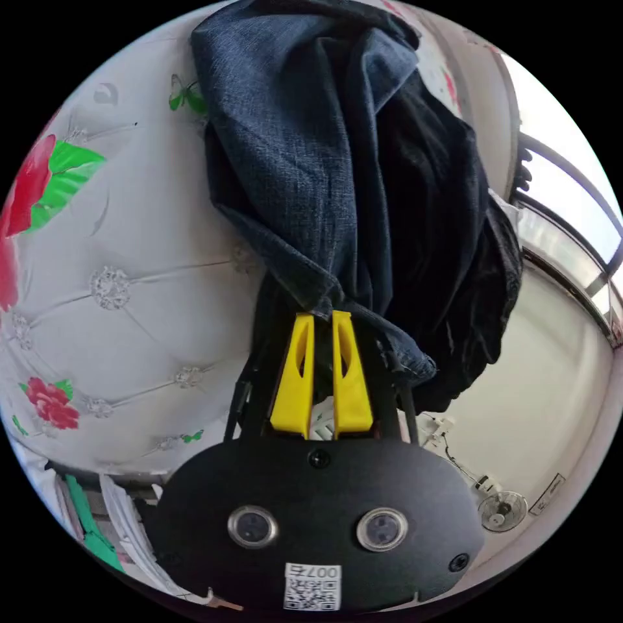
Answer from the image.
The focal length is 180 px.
**Estimate depth: pixel (258, 298).
(A) 13.6 inches (B) 3.0 inches (C) 1.4 inches (D) 6.4 inches**
D

